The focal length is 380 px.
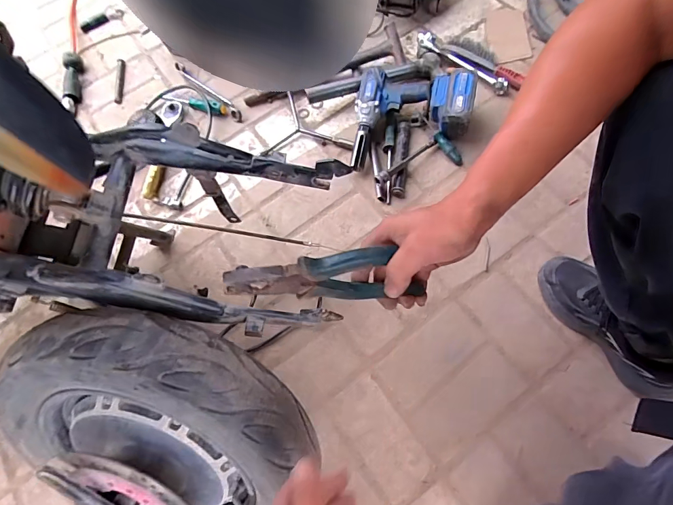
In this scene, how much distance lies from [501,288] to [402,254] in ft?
1.422

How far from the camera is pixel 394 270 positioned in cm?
32.1

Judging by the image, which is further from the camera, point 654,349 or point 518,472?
point 518,472

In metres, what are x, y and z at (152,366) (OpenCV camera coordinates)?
(-0.170, 0.108, 0.373)

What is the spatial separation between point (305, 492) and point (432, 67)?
0.875 metres

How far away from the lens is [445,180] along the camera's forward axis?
78.7 cm

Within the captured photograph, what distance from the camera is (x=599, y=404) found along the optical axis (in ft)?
1.851

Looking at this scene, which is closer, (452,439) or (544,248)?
(452,439)

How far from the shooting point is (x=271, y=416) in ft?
1.295

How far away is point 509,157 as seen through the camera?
311mm

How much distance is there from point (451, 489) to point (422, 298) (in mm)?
374

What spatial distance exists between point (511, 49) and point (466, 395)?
0.806 meters

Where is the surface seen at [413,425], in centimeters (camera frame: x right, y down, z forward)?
(13.0, 28.5, 60.3)

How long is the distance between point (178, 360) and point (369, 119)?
0.613 metres

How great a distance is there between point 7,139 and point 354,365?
56.9 centimetres

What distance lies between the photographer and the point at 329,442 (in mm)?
613

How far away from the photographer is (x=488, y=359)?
618mm

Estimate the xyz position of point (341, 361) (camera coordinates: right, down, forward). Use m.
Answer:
(0.012, 0.193, 0.664)

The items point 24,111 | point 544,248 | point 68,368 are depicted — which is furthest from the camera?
point 544,248

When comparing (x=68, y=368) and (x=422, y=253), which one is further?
(x=68, y=368)

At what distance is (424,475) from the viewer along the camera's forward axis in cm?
57.5

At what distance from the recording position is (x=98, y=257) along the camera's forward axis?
0.456 meters

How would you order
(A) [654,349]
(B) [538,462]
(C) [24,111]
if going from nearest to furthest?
(C) [24,111], (A) [654,349], (B) [538,462]
